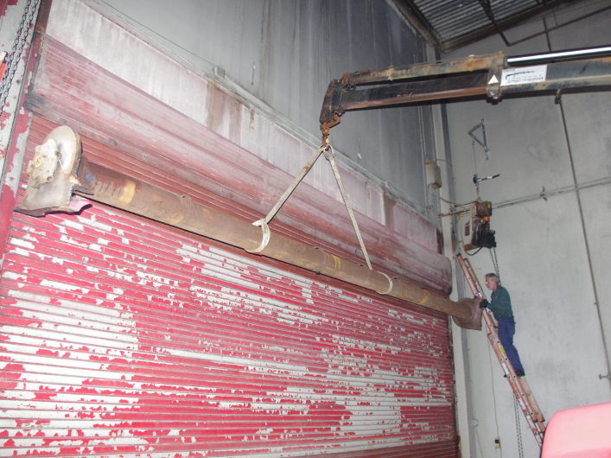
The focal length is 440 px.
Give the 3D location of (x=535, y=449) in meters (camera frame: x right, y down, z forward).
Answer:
(3.74, 3.60, 7.26)

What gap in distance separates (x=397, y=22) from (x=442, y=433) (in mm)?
8288

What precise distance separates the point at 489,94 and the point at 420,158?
3.89 metres

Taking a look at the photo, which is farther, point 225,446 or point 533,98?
point 533,98

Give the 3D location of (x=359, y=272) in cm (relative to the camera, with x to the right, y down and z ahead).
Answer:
(64, 52, 529)

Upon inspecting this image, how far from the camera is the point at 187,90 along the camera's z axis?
468 centimetres

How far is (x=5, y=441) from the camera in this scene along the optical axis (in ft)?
9.37

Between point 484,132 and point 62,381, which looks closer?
point 62,381

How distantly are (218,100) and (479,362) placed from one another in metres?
6.69

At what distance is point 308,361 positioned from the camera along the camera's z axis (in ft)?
17.2

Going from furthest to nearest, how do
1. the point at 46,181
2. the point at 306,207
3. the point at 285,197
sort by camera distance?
the point at 306,207, the point at 285,197, the point at 46,181

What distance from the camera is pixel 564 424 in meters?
2.49

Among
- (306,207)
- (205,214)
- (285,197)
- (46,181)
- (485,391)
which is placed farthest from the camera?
(485,391)

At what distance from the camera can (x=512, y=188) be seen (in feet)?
28.9

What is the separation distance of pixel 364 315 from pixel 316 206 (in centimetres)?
174

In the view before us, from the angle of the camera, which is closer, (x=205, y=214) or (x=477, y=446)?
(x=205, y=214)

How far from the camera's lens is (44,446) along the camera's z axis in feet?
9.88

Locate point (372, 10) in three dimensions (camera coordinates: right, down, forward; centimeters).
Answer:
(134, -434, 886)

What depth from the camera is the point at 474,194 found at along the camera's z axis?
931cm

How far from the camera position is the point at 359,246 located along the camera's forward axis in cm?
658

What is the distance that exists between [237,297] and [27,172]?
2.22m

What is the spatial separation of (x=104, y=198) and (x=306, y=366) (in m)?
3.06

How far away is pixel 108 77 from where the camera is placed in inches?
153
